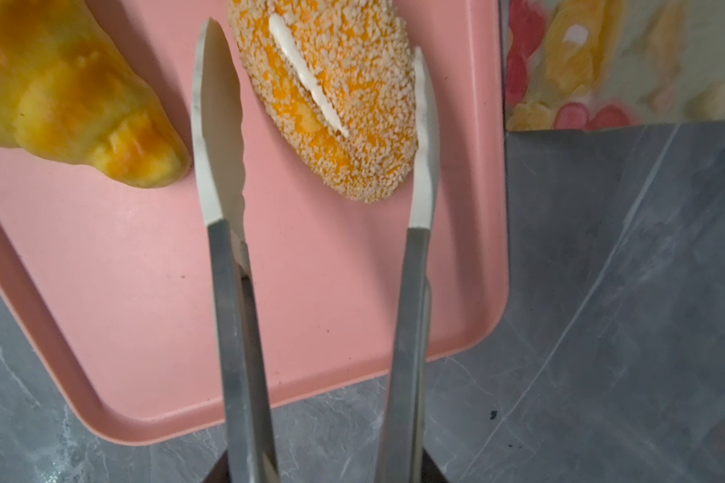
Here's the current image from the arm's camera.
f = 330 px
Tell me if the fingertips are on the left or right side of the speckled bun located at (347, 26) as seen in the image.
Left.
Which side of the image should the tray located at (91, 251) move toward to become horizontally centred?
Right.
which way does the tray located at (91, 251) move in the image to get to the speckled bun located at (347, 26), up or down?
Up.
If the robot picked up the speckled bun located at (347, 26) and set it down at the tray located at (91, 251), would the object move farther from the camera or closer to the camera?
Farther.
